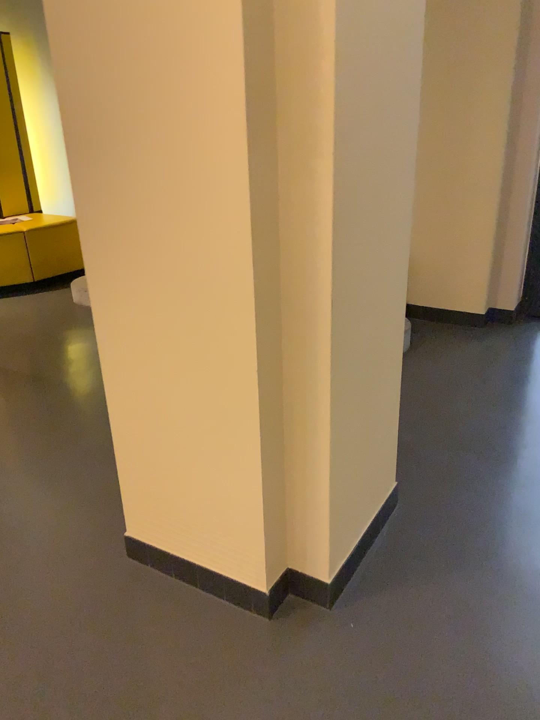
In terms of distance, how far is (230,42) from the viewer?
46.7 inches

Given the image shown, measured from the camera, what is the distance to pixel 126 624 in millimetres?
1729

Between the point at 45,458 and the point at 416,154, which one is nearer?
the point at 45,458

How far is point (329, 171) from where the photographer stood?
1.31 meters

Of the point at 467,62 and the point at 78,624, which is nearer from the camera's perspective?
the point at 78,624

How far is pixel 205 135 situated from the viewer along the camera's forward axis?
128 centimetres

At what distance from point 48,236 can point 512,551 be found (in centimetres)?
420

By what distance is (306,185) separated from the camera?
4.33 ft

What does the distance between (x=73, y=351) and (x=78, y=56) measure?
8.13 ft

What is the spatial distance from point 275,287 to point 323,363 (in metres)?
0.23

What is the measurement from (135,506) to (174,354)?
23.1 inches

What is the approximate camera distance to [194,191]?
4.41ft

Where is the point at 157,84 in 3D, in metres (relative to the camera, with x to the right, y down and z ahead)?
(-0.24, -0.58, 1.30)

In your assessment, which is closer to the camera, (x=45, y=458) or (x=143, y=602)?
(x=143, y=602)

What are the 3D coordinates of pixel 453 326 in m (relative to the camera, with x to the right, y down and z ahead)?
(1.19, -0.17, 3.85)

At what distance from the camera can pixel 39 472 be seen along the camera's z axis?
8.09 feet

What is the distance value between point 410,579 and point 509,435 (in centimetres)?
103

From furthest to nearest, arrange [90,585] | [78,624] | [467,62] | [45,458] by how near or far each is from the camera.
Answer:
[467,62] > [45,458] > [90,585] > [78,624]

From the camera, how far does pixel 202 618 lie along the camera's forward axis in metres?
1.74

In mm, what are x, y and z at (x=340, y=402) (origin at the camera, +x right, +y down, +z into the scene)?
(190, 133, 1592)

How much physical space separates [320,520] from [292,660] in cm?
38

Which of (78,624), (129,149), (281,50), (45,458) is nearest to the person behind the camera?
(281,50)

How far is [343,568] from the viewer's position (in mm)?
1853
